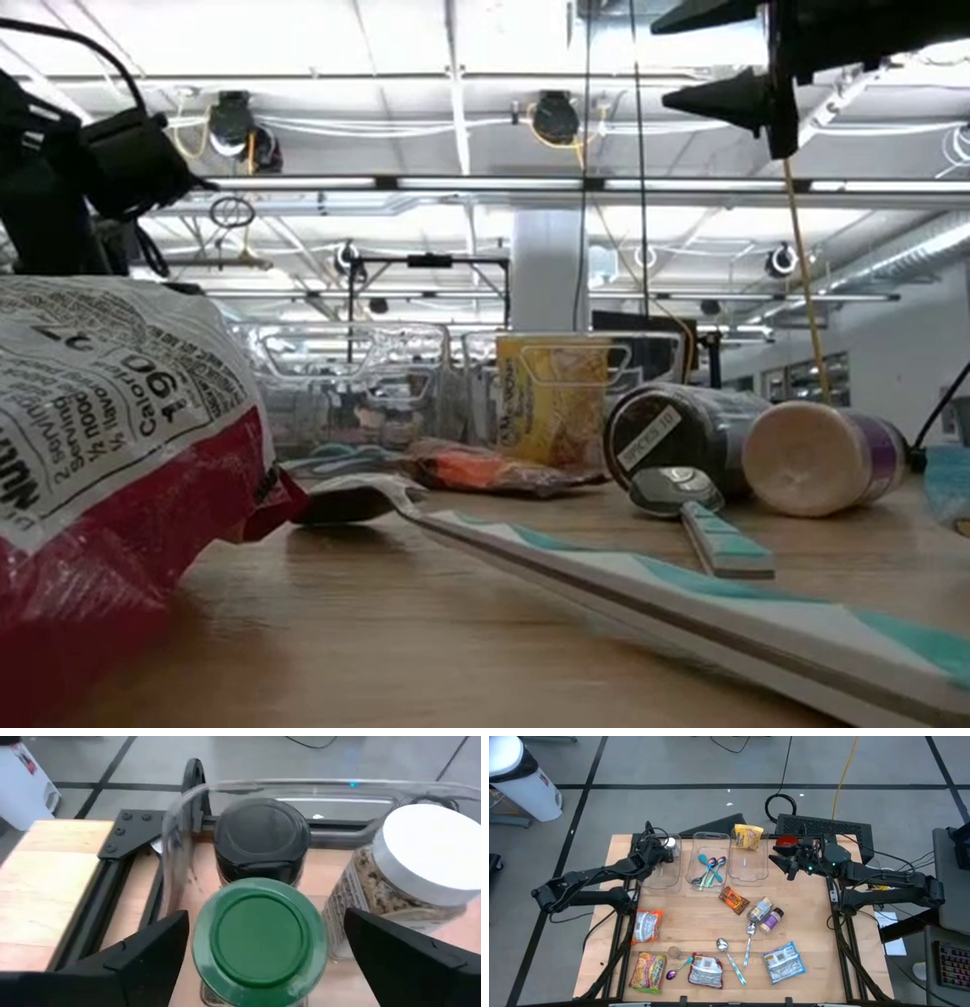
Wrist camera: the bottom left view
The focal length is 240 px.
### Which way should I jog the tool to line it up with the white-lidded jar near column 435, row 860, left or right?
Right

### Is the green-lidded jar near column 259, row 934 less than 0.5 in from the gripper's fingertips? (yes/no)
No

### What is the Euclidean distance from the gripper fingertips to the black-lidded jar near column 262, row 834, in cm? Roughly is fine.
4 cm

